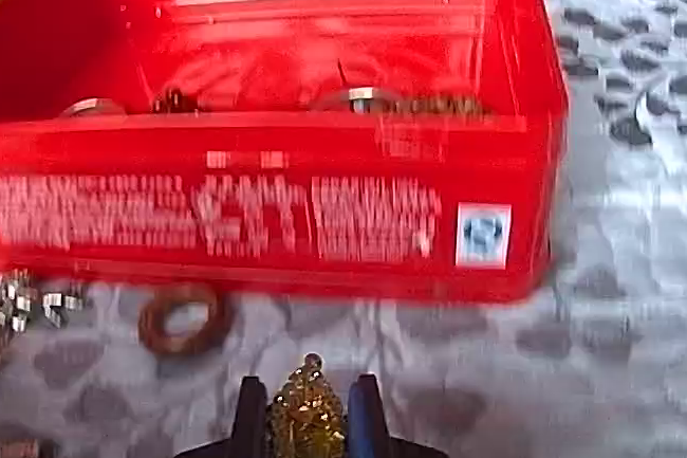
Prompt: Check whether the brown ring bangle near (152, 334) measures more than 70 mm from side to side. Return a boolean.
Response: False

